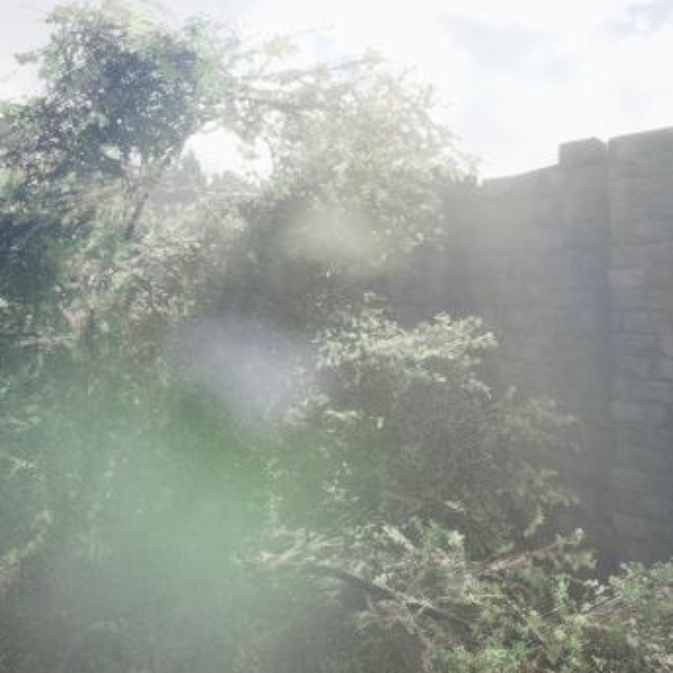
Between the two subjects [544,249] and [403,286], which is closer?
[544,249]

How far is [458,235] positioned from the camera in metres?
12.0

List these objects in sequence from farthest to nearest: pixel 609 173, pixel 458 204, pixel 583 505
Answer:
1. pixel 458 204
2. pixel 583 505
3. pixel 609 173

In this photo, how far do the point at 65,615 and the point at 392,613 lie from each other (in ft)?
5.53

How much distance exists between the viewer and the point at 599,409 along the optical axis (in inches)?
404

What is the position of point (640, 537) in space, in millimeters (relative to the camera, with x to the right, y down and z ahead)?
(4373, 2856, 9497)

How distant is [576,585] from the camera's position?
34.6 ft

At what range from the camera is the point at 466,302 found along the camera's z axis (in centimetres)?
1189

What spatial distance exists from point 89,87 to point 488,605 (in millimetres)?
3113

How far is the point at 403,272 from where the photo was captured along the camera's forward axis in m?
12.4

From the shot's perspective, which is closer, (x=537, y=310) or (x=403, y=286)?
(x=537, y=310)

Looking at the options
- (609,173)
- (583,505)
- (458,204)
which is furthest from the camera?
(458,204)

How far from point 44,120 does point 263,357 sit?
210cm

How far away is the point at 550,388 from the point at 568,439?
0.86 m

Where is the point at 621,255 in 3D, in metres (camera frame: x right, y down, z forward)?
(4.29, -1.26, 9.62)

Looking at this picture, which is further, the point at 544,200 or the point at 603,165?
the point at 544,200

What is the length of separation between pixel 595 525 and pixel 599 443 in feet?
4.25

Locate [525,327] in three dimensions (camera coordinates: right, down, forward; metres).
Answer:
(3.27, -0.19, 11.11)

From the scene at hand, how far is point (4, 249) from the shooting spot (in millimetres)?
3091

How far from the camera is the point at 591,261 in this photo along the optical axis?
10.3 m

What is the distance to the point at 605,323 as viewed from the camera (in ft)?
33.4

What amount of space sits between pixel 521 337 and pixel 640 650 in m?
8.31

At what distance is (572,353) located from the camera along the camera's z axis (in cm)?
1055
